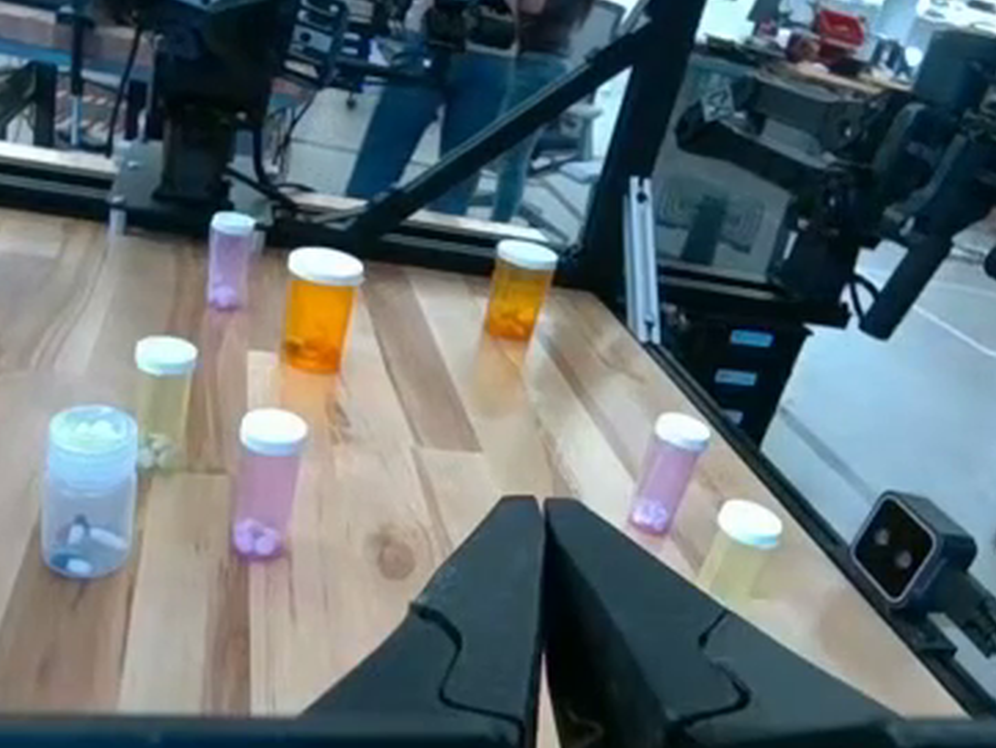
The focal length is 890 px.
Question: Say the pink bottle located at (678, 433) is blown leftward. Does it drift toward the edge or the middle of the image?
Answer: the middle

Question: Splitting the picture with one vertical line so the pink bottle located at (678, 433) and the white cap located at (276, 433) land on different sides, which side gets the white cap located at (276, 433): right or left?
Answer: left

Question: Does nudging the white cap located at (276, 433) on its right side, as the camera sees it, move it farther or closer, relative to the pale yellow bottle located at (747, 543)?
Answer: farther

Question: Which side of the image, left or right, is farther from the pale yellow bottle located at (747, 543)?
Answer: left

